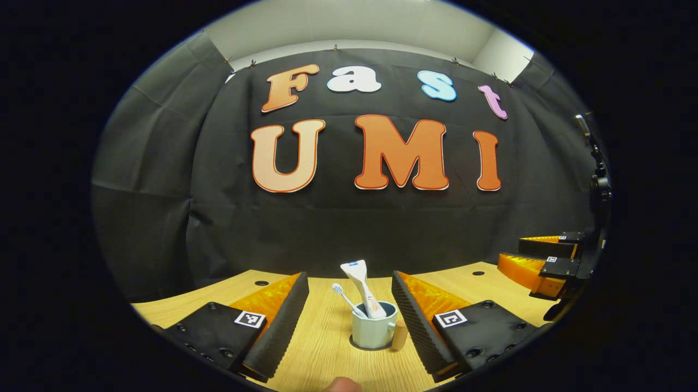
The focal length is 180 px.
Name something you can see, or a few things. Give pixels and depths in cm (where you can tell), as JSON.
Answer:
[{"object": "dark round coaster", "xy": [355, 345]}, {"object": "white toothpaste tube", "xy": [360, 285], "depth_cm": 28.5}, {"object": "wooden desktop", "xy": [321, 348]}]

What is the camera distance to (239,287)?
47.3cm

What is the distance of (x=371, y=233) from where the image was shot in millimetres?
637

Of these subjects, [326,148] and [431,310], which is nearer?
[431,310]

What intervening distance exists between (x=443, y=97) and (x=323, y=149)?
0.636m

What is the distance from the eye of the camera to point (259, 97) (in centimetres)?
60.9

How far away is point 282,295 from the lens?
0.097 meters

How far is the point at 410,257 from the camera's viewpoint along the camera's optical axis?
2.124ft

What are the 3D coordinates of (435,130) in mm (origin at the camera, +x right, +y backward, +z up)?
(359, -605, 333)

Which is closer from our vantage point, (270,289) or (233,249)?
(270,289)

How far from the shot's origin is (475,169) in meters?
0.620

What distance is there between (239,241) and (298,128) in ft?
1.893

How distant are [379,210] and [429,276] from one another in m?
0.383

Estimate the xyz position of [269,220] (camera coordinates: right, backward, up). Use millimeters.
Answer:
(-313, -626, -85)

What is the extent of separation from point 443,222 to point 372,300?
52.1 cm

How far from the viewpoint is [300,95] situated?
1.982 ft

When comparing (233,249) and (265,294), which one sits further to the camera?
(233,249)

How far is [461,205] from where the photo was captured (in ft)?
2.076
